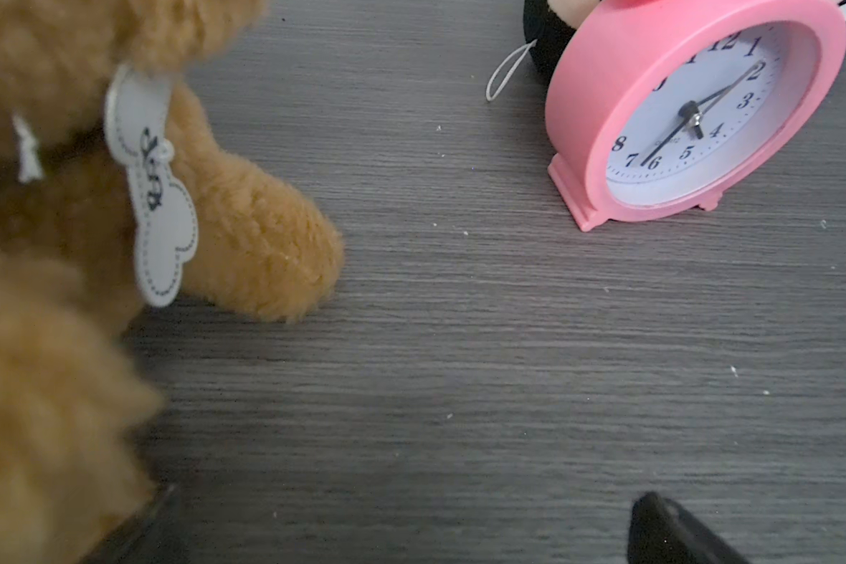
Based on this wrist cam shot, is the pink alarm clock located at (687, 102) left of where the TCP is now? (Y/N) N.
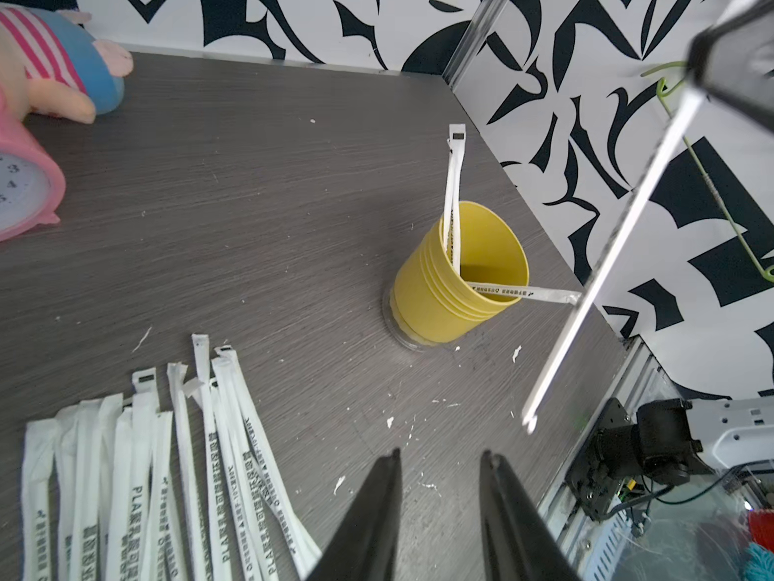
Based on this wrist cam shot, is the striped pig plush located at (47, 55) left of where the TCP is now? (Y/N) Y.
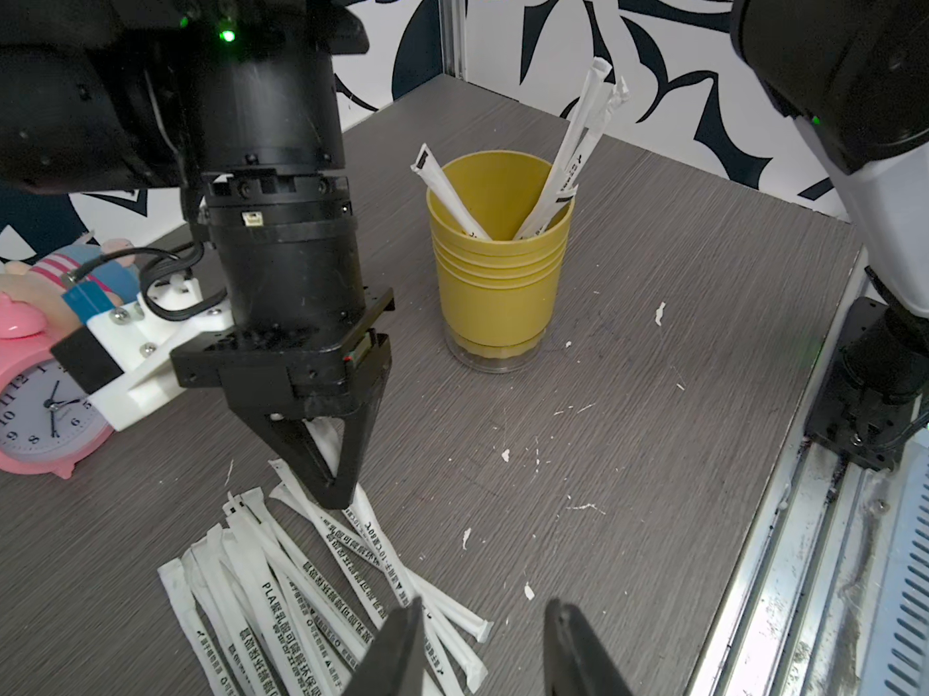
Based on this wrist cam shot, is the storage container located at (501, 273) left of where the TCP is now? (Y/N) N.
